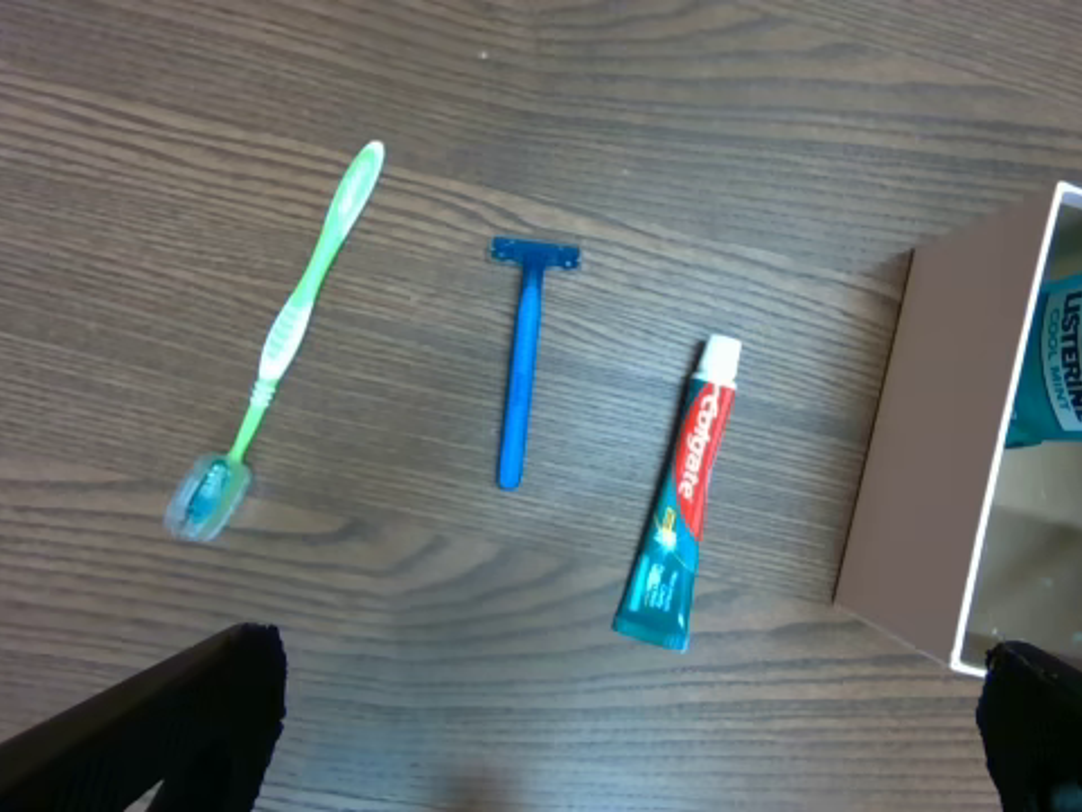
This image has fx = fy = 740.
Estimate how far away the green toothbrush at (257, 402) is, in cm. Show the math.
Real size: about 18.1 cm
Endpoints: (185, 538), (382, 168)
Size in the image = sqrt((382 - 185)^2 + (538 - 168)^2) = 419 px
Depth = focal length * real size / size in the image = 740 * 18.1 / 419 = 32.0 cm
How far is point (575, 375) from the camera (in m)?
0.34
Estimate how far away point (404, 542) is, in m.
0.33
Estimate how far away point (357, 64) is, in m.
0.33
